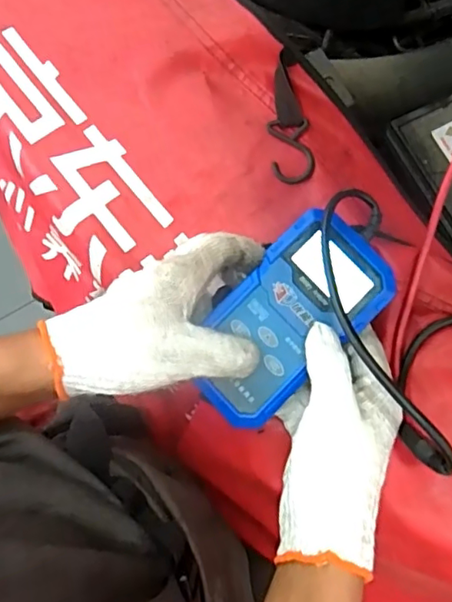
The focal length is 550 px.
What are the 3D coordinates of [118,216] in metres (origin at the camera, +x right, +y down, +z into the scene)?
(-0.087, -0.073, 0.462)

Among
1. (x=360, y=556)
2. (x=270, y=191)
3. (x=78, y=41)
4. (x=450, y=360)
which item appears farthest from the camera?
(x=78, y=41)

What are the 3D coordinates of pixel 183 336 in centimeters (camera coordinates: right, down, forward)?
(-2.4, 1.8, 34.9)

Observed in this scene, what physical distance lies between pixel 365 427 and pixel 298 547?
2.82 inches

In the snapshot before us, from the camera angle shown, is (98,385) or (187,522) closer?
(98,385)

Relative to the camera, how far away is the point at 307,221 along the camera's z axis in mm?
375

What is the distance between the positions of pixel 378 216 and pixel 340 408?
0.441 feet

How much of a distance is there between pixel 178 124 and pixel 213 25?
0.090m

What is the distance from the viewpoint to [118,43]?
45.9 cm

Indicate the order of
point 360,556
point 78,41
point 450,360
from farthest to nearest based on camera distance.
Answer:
1. point 78,41
2. point 450,360
3. point 360,556

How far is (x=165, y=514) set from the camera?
0.446 meters

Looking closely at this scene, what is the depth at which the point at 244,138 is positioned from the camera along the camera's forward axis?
0.432m

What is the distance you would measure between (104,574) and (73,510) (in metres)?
0.041

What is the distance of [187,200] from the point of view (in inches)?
17.56

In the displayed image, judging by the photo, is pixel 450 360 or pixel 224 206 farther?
pixel 224 206

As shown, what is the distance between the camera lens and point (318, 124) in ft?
1.393

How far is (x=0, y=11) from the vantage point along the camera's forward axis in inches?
19.70

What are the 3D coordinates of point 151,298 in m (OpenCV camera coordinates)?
(-0.044, -0.005, 0.353)

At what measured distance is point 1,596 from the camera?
0.290m

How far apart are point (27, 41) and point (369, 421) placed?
0.432 m

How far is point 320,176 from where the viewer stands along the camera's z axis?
420 millimetres

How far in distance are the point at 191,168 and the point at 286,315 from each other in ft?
0.500

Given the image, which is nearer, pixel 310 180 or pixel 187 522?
pixel 310 180
